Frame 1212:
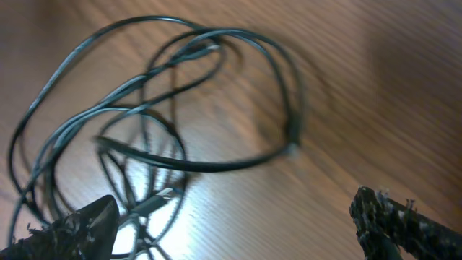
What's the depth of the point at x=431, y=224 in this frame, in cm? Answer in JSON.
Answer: {"estimate_cm": 6.5}
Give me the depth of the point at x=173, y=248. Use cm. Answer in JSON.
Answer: {"estimate_cm": 21.7}
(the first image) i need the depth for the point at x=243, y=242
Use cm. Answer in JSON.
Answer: {"estimate_cm": 21.1}
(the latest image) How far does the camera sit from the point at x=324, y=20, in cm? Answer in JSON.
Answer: {"estimate_cm": 21.1}
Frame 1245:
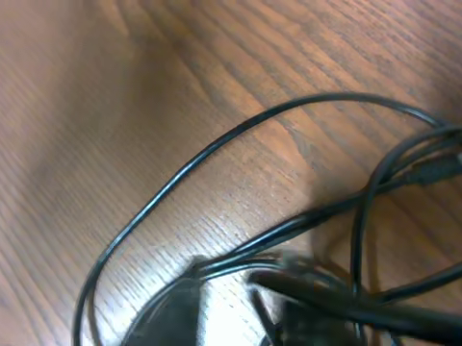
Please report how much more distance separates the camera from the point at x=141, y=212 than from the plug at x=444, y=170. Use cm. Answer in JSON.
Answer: {"estimate_cm": 3.1}
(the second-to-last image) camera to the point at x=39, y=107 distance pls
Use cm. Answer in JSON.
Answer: {"estimate_cm": 23.6}
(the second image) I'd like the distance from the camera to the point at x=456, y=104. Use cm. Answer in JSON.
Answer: {"estimate_cm": 16.2}
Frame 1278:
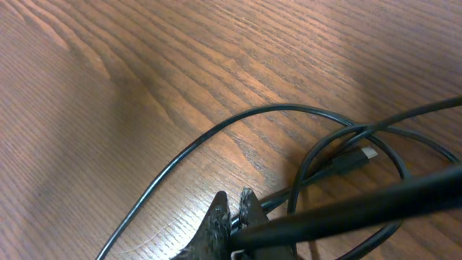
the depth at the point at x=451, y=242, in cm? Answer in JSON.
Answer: {"estimate_cm": 13.7}
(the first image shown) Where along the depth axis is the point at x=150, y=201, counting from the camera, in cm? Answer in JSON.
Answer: {"estimate_cm": 21.8}
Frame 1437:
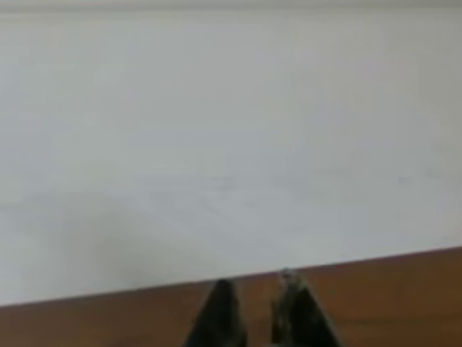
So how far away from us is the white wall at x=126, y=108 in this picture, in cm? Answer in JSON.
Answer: {"estimate_cm": 59.1}
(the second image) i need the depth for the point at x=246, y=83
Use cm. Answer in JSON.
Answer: {"estimate_cm": 18.9}
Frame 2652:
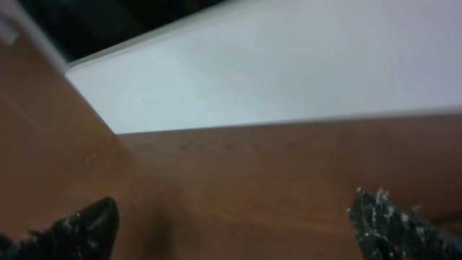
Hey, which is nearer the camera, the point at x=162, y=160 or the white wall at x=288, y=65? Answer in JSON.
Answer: {"estimate": "white wall at x=288, y=65"}
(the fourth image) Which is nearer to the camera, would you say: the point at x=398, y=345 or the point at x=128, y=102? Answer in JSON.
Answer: {"estimate": "point at x=128, y=102"}
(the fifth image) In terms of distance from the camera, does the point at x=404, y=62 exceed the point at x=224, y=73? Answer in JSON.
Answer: {"estimate": false}
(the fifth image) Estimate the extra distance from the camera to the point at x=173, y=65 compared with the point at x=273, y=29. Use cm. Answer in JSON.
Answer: {"estimate_cm": 18.9}
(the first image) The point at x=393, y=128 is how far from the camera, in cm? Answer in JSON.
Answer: {"estimate_cm": 20.2}
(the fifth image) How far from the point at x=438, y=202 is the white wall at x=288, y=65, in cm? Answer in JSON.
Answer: {"estimate_cm": 42.9}
